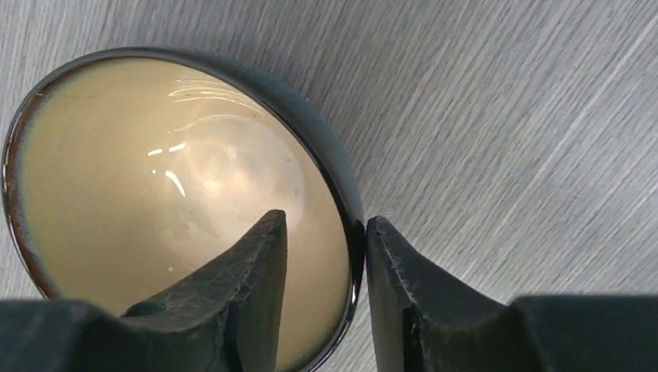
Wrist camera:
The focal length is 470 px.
distance from camera to the dark bowl at (173, 197) (metres) = 0.190
the spot at pixel (550, 12) z-depth (metres) = 0.160
the spot at pixel (419, 121) depth estimate (metres) = 0.184
range to the spot at pixel (127, 214) (metres) = 0.184
the spot at pixel (594, 100) depth value (metres) = 0.167
